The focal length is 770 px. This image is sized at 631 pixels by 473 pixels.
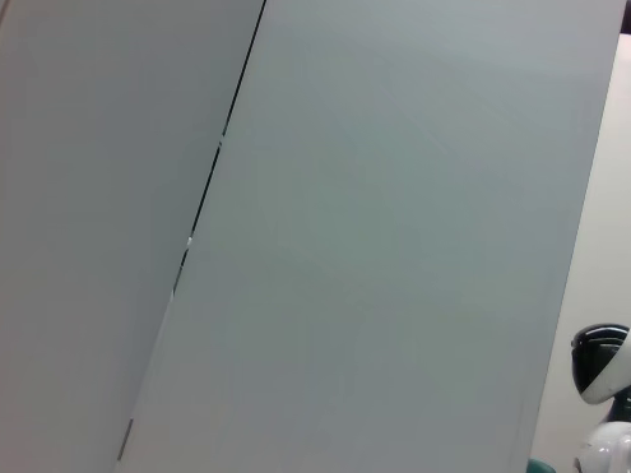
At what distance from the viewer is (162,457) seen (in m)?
0.81

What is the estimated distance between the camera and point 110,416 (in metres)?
0.79

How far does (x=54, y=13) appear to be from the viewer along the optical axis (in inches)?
21.36

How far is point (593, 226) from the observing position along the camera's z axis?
329.1cm

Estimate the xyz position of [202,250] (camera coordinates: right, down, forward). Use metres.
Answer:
(-0.126, 0.016, 0.857)

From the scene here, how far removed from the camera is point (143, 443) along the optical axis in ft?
2.69

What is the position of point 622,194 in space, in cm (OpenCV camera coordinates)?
(128.6, -17.8, 334.2)

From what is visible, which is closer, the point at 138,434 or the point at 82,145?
the point at 82,145

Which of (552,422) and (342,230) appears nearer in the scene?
(342,230)

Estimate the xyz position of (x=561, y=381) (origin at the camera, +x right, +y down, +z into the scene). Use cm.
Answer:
(77.1, 45.7, 250.2)

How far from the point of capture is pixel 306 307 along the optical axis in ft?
2.70

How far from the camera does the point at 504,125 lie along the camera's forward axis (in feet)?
2.73

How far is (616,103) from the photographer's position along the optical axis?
3.64m

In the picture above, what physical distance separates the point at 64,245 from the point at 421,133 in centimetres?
40.5

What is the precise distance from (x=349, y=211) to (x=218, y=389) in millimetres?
236

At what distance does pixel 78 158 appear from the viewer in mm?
616

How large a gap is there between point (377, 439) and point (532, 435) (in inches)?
5.76

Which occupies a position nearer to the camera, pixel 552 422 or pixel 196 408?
pixel 196 408

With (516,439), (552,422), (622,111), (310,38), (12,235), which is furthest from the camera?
(622,111)

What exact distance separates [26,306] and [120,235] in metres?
0.14

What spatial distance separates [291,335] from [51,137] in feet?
1.14

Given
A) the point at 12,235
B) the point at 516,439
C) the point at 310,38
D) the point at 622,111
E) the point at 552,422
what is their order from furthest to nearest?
the point at 622,111, the point at 552,422, the point at 310,38, the point at 516,439, the point at 12,235

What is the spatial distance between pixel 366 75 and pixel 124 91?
31.2 centimetres
